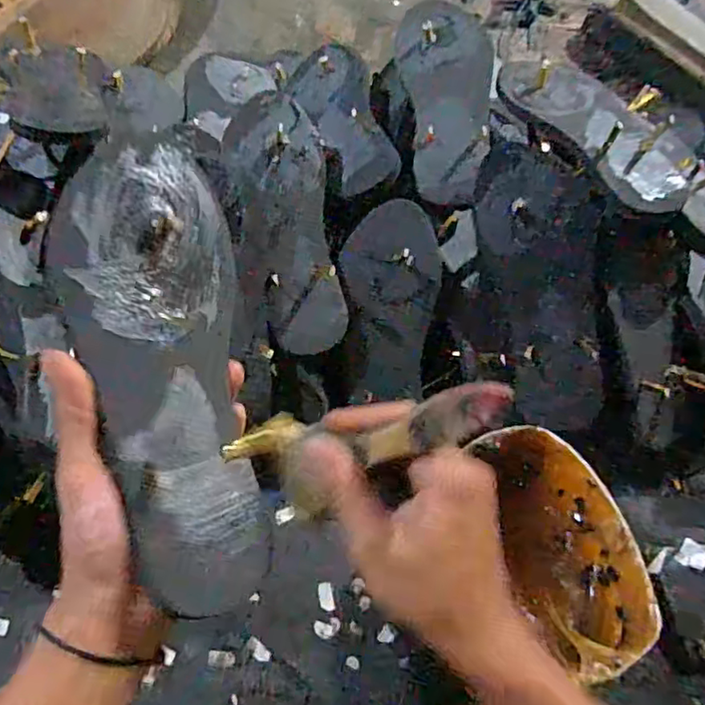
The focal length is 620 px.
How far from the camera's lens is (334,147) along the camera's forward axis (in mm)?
565

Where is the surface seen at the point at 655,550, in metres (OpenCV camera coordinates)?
(0.269, 0.176, 0.566)

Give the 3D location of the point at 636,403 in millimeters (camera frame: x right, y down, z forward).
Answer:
(259, 46, 580)

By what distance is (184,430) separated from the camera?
0.315 m

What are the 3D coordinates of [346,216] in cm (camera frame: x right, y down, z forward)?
(-0.6, -12.2, 55.6)

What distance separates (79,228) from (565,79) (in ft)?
1.633

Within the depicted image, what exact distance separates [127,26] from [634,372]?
698mm

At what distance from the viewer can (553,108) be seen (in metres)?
0.583

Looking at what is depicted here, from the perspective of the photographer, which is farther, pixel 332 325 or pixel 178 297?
pixel 332 325

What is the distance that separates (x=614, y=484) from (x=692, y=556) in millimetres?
89

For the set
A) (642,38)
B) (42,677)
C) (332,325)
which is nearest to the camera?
(42,677)

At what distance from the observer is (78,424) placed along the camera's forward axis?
0.284 metres

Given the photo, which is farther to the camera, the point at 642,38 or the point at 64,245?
the point at 642,38

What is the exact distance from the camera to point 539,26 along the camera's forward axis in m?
0.874

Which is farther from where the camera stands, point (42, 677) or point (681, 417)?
point (681, 417)

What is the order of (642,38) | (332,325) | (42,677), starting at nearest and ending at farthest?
(42,677)
(332,325)
(642,38)

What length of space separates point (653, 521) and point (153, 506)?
46.5 centimetres

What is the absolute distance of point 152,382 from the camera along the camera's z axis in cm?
31.1

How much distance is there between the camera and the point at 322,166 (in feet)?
1.810

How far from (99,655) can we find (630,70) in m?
0.892

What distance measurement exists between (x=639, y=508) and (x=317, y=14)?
728mm

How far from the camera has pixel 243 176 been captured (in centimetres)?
51.4

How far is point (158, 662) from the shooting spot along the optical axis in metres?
0.291
